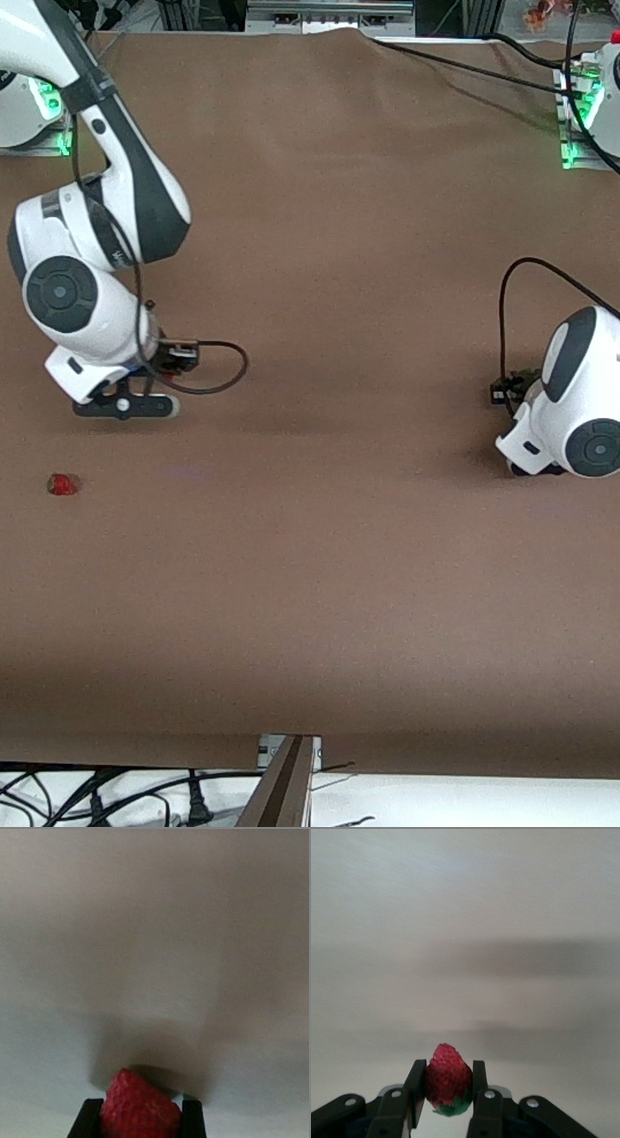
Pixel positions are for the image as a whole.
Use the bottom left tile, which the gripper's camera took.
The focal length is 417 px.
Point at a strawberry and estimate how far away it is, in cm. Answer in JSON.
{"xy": [140, 1130], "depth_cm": 13.3}
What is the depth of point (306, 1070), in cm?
13.3
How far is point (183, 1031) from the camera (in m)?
0.128
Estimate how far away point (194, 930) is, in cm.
10.4
